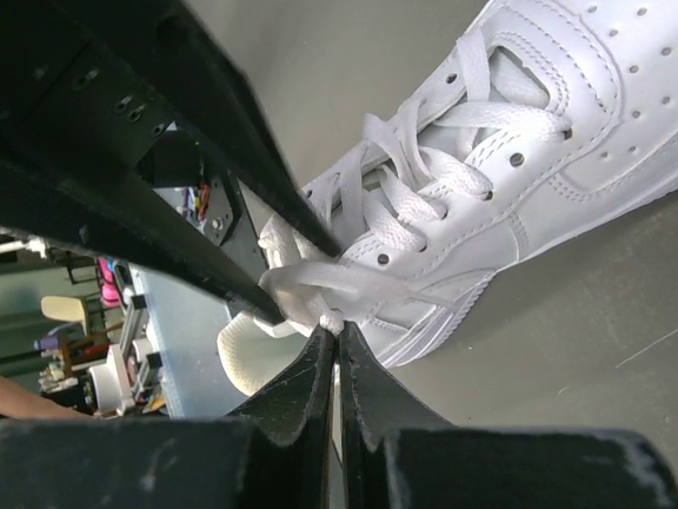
<question>In this image, is the spot at pixel [287, 504] over 0.091 m away from the camera?</question>
<answer>No</answer>
<question>Find the distance between the spot at pixel [321, 92] and the spot at pixel [287, 504]. (Unit: m)</question>
<answer>0.320 m</answer>
<question>Is the spot at pixel [159, 20] nearer the camera than the spot at pixel [0, 342], or is it the reverse?</question>
<answer>The spot at pixel [159, 20]</answer>
<question>How long would a straight line from the spot at pixel [544, 180] to the spot at pixel [419, 411] be (m)?</question>
<answer>0.085 m</answer>
<question>whats closer to the camera the spot at pixel [321, 92] or the spot at pixel [544, 180]</question>
<answer>The spot at pixel [544, 180]</answer>
<question>From where the camera stands, is the spot at pixel [356, 309] or the spot at pixel [419, 411] closer?</question>
<answer>The spot at pixel [419, 411]</answer>
